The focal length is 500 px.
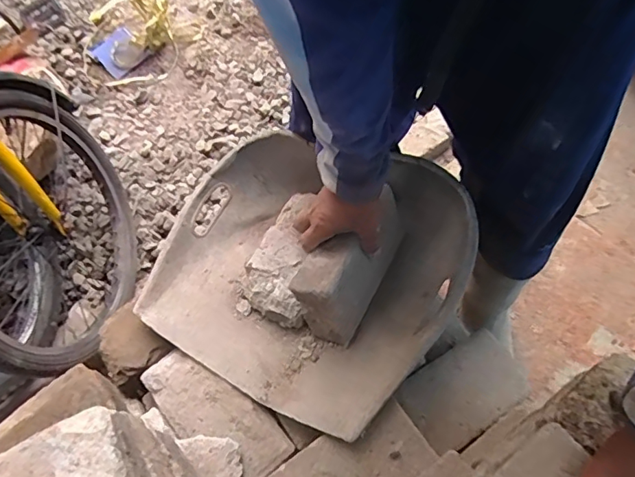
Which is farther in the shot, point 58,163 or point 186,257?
point 58,163

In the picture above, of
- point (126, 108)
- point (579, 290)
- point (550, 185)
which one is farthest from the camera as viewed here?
point (126, 108)

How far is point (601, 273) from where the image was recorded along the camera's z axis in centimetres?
114.1

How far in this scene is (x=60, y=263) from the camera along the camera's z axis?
1035mm

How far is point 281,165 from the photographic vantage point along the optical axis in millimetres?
779

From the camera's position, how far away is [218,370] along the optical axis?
647 mm

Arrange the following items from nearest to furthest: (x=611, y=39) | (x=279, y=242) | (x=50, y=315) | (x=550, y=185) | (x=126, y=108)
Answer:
(x=611, y=39)
(x=550, y=185)
(x=279, y=242)
(x=50, y=315)
(x=126, y=108)

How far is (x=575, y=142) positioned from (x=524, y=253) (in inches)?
7.05

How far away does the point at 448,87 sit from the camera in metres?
0.60

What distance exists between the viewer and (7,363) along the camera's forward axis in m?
0.71

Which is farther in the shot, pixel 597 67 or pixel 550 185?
pixel 550 185

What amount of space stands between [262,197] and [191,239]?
0.460ft

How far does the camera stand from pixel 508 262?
0.71 meters

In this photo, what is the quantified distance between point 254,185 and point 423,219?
0.895 feet

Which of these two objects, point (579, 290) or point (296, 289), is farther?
point (579, 290)

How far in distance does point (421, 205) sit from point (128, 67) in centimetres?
101.3

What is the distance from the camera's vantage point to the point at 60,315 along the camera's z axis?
1000 mm

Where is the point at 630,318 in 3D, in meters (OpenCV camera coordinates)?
(0.658, 0.169, 1.079)

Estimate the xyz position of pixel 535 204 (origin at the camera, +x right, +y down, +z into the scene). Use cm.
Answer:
(27.3, -4.3, 63.7)

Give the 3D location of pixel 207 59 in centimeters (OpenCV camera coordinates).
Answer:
(-30.9, -50.1, 138.3)

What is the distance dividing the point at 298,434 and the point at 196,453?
0.416 ft

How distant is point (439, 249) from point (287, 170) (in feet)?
0.86

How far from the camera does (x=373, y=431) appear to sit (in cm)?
57.3
